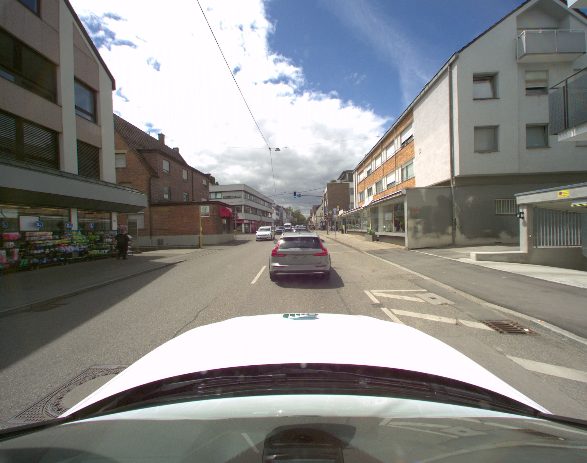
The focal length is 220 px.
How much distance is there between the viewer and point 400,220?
48.8ft

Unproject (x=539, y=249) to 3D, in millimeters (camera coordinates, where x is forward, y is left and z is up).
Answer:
(8269, -9121, -710)

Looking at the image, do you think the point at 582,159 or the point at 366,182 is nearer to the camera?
the point at 582,159

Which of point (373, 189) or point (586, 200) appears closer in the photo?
point (586, 200)

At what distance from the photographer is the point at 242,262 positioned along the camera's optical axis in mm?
10458

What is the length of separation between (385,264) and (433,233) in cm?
519

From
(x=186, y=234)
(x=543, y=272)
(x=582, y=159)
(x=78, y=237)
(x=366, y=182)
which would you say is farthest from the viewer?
(x=366, y=182)

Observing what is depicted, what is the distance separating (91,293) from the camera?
6163mm

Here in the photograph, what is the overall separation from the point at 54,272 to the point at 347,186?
47925 millimetres

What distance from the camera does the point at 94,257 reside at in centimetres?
1077

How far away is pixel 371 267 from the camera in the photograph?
8.38 m

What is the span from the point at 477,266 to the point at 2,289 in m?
14.1

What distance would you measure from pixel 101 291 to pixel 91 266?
476 cm

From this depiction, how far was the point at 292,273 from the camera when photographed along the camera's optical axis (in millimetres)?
5921

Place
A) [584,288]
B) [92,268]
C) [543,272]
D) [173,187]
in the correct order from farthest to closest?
[173,187], [92,268], [543,272], [584,288]

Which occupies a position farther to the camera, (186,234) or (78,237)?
(186,234)

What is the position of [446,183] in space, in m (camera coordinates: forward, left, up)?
(13.23, -8.96, 2.80)

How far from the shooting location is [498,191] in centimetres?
1207

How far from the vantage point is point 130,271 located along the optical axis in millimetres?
8729

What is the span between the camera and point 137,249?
18117 millimetres

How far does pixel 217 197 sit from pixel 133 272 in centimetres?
5087

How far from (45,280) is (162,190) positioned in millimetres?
18703

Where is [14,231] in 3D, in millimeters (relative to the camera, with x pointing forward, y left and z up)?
(8180, 10550, -38)
